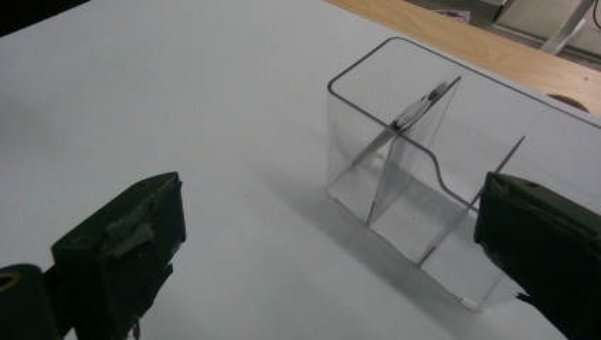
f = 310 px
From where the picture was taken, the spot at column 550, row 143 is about 15 centimetres away.
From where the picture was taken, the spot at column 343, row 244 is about 21 centimetres away.
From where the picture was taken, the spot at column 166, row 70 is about 33 centimetres away.
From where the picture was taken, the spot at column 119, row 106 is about 30 centimetres away.
